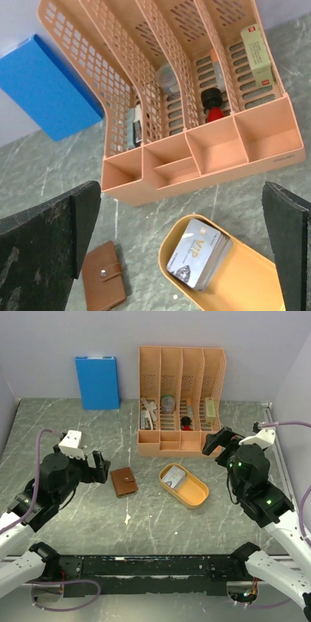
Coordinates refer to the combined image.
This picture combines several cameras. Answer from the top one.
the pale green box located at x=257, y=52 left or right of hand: Right.
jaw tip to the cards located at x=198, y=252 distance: 287 mm.
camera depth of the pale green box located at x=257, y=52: 502 mm.
